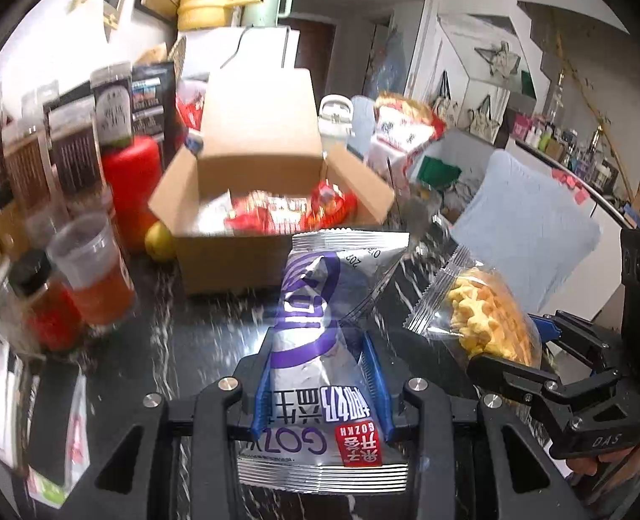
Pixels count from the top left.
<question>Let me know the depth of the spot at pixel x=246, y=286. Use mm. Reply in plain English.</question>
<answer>The estimated depth of the spot at pixel x=246, y=286 from the camera is 299 mm.</answer>
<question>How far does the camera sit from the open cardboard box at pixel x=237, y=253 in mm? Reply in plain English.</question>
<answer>From the viewpoint of this photo, the open cardboard box at pixel x=237, y=253 is 259 mm away.</answer>
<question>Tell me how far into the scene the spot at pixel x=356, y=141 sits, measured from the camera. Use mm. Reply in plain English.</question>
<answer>The spot at pixel x=356, y=141 appears at a camera distance of 910 mm.</answer>
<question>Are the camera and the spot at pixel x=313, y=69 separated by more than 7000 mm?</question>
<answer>no</answer>
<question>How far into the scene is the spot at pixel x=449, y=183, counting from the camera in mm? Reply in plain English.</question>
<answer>The depth of the spot at pixel x=449, y=183 is 1981 mm.</answer>
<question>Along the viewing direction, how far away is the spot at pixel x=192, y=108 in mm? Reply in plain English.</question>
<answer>The distance from the camera to the spot at pixel x=192, y=108 is 489 mm.</answer>
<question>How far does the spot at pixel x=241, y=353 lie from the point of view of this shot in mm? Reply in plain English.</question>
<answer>From the lens, the spot at pixel x=241, y=353 is about 239 mm away.</answer>
